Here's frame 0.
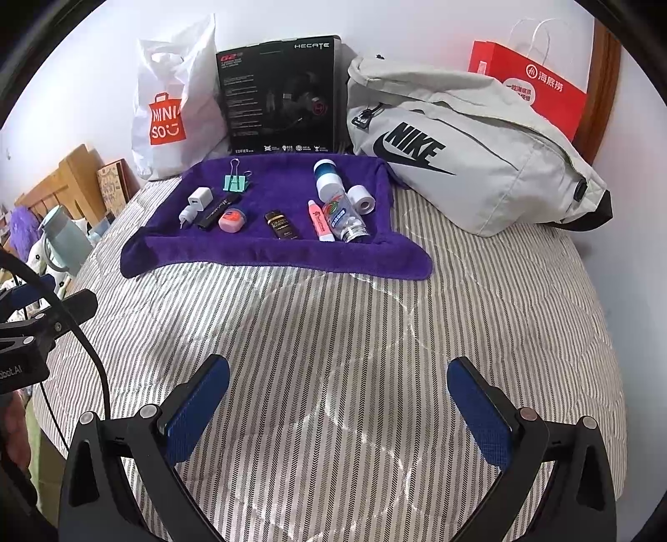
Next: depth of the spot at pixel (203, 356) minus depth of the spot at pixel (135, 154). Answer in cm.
-16cm.

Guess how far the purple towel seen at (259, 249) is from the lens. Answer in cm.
26cm.

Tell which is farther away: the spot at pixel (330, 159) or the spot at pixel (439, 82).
The spot at pixel (330, 159).

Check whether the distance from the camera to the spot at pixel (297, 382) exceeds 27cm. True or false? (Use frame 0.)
False.

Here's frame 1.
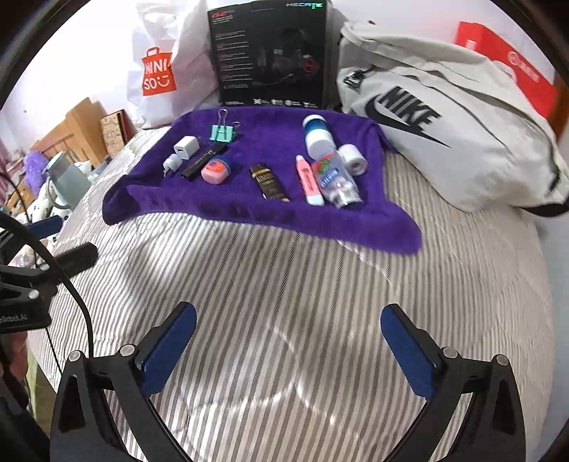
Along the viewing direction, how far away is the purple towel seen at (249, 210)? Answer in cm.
21cm.

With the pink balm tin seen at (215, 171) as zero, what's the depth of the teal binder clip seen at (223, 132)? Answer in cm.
5cm.

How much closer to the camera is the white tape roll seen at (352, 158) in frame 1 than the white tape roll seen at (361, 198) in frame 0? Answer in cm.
7cm.

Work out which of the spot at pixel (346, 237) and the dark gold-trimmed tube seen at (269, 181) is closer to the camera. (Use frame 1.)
The spot at pixel (346, 237).

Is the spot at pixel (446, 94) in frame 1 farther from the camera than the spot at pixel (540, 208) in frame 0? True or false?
False.

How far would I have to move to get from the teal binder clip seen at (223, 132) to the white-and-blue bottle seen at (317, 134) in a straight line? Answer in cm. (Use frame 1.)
15cm.

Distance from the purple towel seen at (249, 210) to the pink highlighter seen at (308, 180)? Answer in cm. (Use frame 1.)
8cm.

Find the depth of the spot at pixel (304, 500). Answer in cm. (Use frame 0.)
15cm.

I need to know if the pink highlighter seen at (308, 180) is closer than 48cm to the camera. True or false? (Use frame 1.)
True.

